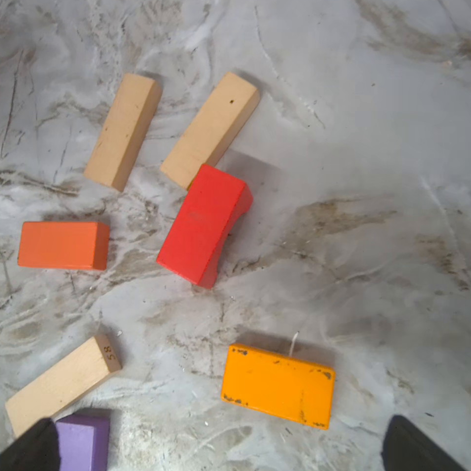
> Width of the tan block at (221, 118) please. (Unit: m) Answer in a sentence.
The estimated width of the tan block at (221, 118) is 0.028 metres.
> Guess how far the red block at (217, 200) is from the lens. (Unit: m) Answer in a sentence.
The scene depth at the red block at (217, 200) is 0.185 metres.
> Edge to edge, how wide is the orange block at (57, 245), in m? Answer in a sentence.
Measured across, the orange block at (57, 245) comes to 0.030 metres.
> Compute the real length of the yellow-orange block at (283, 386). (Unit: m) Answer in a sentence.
Measured along its longest side, the yellow-orange block at (283, 386) is about 0.057 metres.
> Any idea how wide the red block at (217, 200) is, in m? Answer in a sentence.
To grasp the red block at (217, 200), the gripper must open about 0.031 metres.
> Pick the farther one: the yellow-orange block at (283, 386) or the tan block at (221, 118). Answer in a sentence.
Depth comparison of the yellow-orange block at (283, 386) and the tan block at (221, 118): the farther is the tan block.
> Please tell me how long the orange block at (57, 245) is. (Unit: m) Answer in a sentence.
The length of the orange block at (57, 245) is about 0.063 metres.
